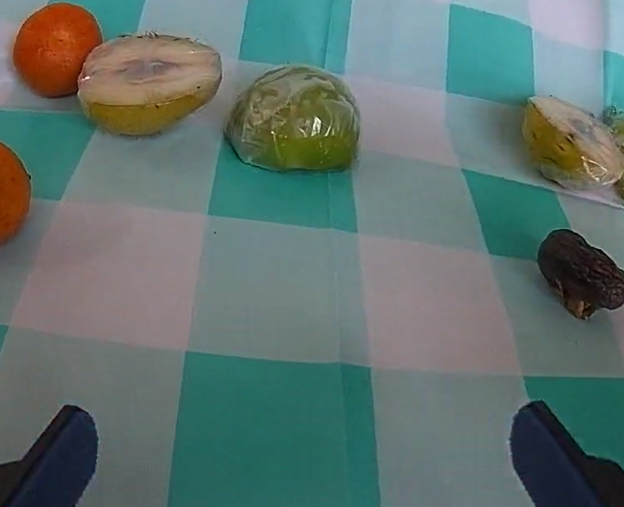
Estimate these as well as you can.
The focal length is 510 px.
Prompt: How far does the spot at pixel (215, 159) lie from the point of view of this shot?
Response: 205 millimeters

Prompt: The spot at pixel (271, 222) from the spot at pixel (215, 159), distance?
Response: 41 millimeters

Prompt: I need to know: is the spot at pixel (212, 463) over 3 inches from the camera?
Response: yes

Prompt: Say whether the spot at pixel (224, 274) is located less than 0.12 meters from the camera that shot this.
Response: no

